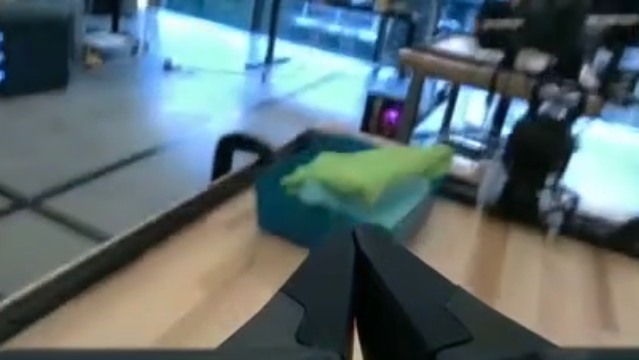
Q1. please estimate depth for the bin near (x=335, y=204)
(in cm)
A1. That's 59.0 cm.

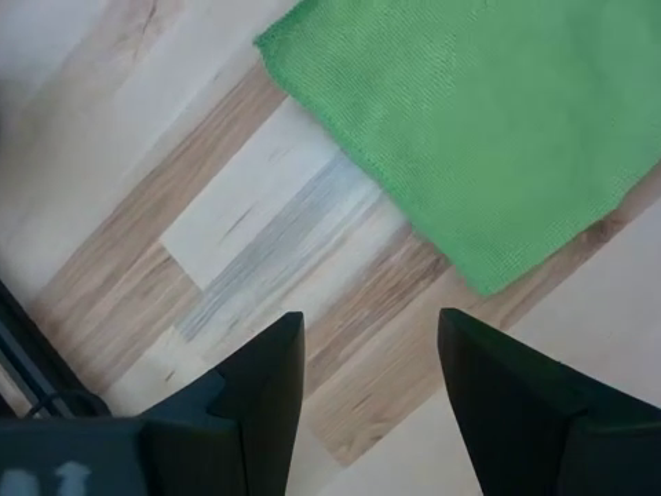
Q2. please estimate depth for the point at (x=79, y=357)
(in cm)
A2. That's 28.7 cm.

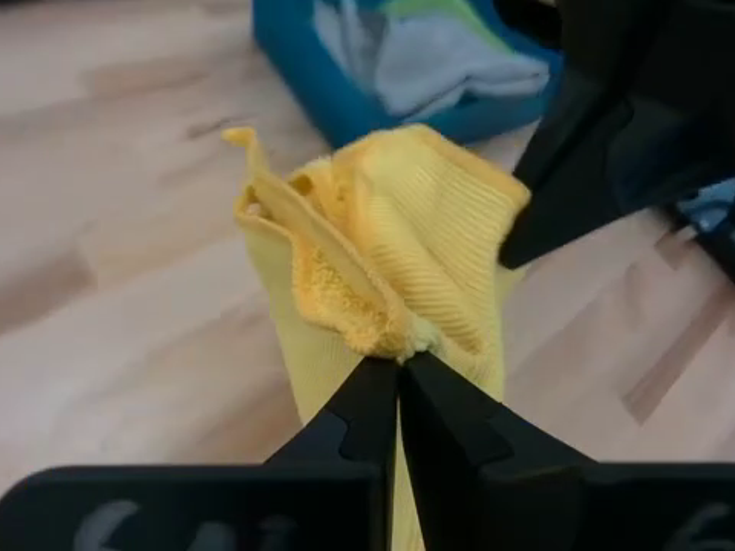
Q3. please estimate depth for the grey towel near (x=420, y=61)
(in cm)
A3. That's 34.9 cm.

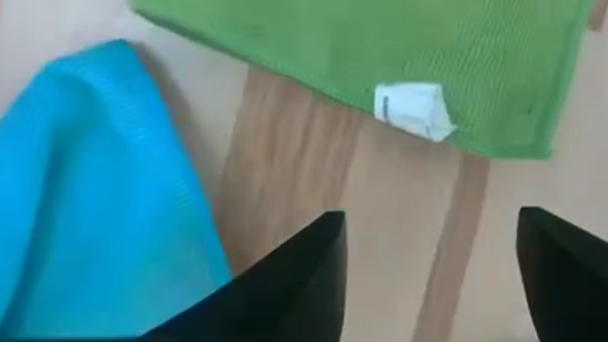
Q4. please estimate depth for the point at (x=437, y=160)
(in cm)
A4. That's 21.1 cm.

